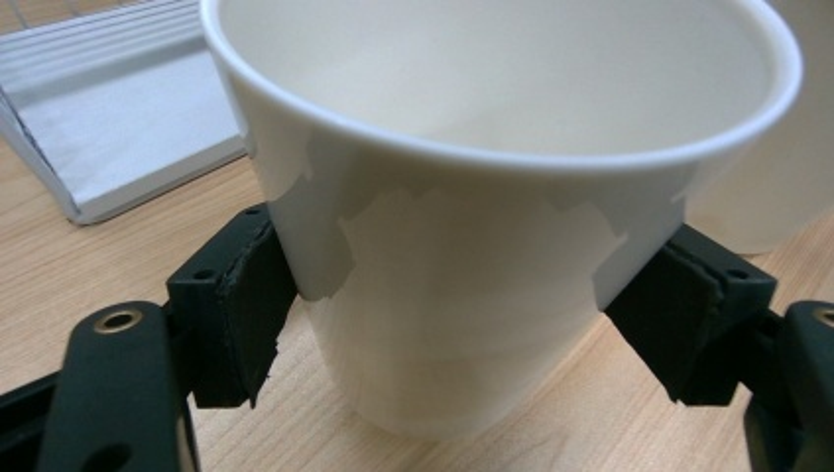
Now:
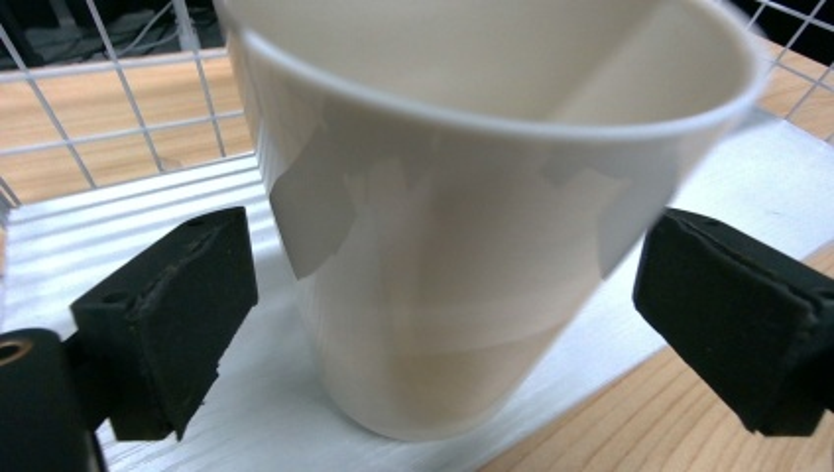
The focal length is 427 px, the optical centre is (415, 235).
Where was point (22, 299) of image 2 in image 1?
[10, 78]
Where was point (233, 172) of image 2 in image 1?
[133, 11]
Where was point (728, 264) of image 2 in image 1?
on the gripper
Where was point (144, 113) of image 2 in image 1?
out of view
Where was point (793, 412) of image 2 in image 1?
on the gripper
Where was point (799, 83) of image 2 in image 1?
out of view
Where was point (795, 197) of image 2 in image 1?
out of view
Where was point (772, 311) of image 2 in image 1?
on the gripper
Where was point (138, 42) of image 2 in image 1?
out of view
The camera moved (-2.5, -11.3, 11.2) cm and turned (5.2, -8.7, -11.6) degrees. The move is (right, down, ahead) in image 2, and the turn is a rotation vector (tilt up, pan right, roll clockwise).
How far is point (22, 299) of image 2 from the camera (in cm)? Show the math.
Same point in image 1: (10, 78)
Lens distortion: small
Corrected for the turn = (10, 78) rotated by (-5.2, 8.7, 11.6) degrees = (157, 75)
Parallax in y = 75 - 299 = -224 px
Pixels from centre = 75 - 235 = -160 px
Depth = (focal length × move down - pixels from centre × move ahead) / parallax = (427 × (-11.3) - (-160) × 11.2) / (-224) = (-4825.1 - (-1792)) / (-224) = -3033.1 / (-224) = 13.5 cm
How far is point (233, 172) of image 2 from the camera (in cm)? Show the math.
Same point in image 1: (133, 11)
Lens distortion: small
Corrected for the turn = (133, 11) rotated by (-5.2, 8.7, 11.6) degrees = (267, 33)
Parallax in y = 33 - 172 = -139 px
Pixels from centre = 33 - 235 = -202 px
Depth = (focal length × move down - pixels from centre × move ahead) / parallax = (427 × (-11.3) - (-202) × 11.2) / (-139) = (-4825.1 - (-2262.4)) / (-139) = -2562.7 / (-139) = 18.4 cm
